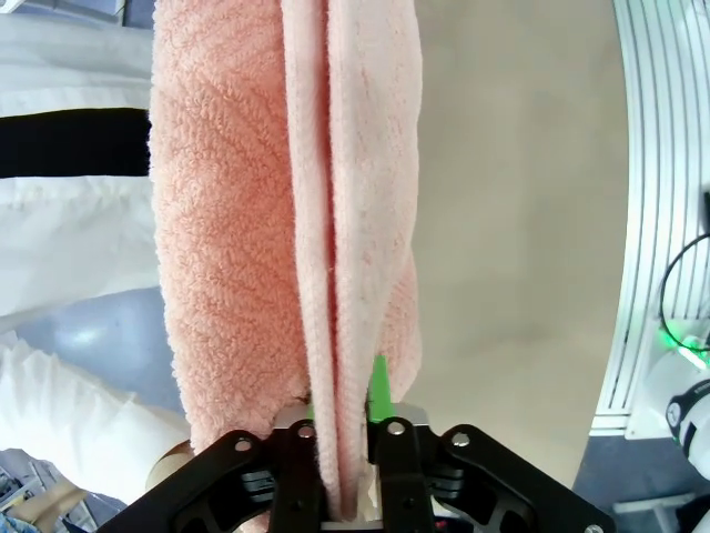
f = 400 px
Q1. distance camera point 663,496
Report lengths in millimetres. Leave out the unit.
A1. 1298

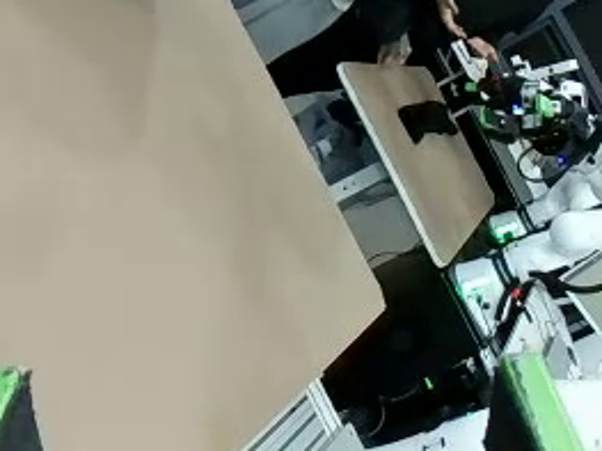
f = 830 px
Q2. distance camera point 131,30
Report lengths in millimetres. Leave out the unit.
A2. 954

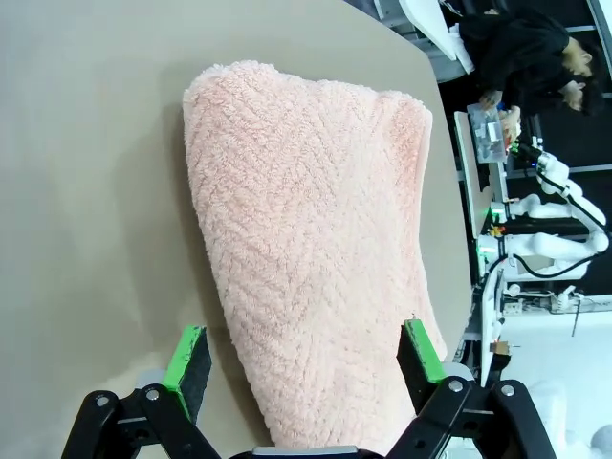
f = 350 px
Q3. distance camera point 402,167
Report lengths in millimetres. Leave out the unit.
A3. 251

